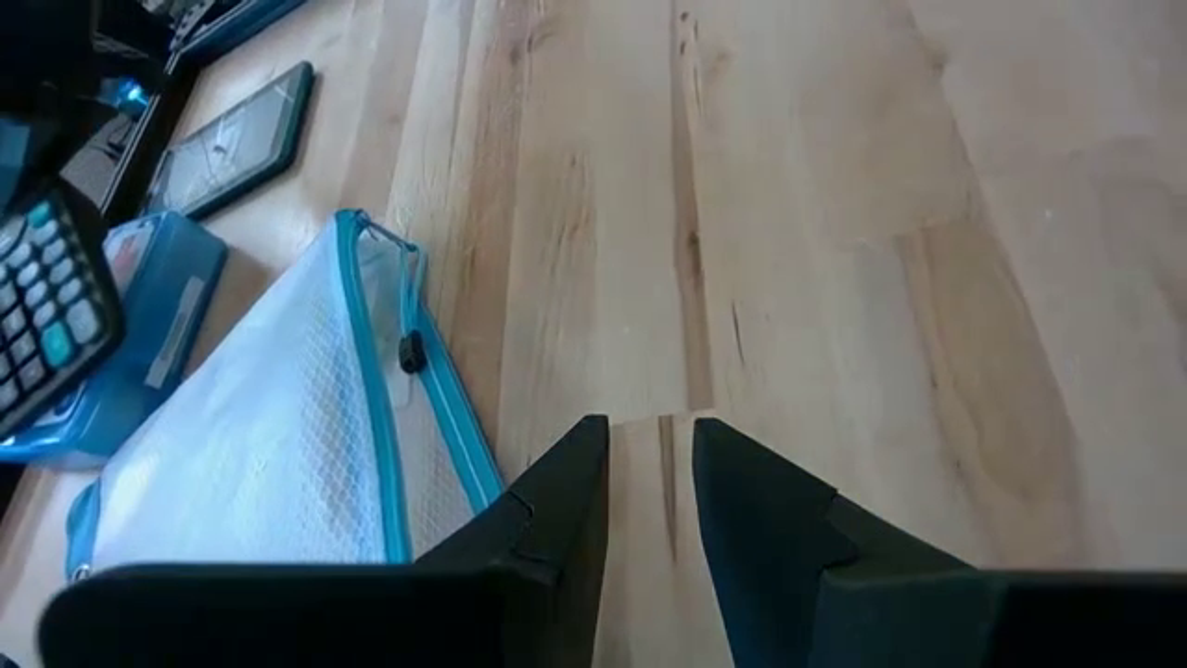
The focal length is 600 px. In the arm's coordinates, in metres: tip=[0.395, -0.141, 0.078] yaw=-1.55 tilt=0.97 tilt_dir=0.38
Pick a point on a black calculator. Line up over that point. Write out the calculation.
Black calculator: pixel (60, 297)
Going straight down, the gripper lands at: (769, 538)
Gap right in the image ~ -0.367 m
Gap up in the image ~ 0.157 m
Image right, in the arm's axes = (cos(yaw), sin(yaw)) = (cos(-1.55), sin(-1.55)) = (0.021, -1.000)
Image up, in the arm's axes = (-sin(yaw), cos(yaw)) = (1.000, 0.021)
Move = gap right * image right + gap up * image up = -0.367 * (0.021, -1.000) + 0.157 * (1.000, 0.021) = (0.149, 0.370) m
Target = tip + move = (0.395, -0.141) + (0.149, 0.370) = (0.544, 0.229) m
Length of the move = sqrt(0.149**2 + 0.370**2) = 0.399 m
Lined up before moving (within 0.02 m)? 0.399 >= 0.02, so no
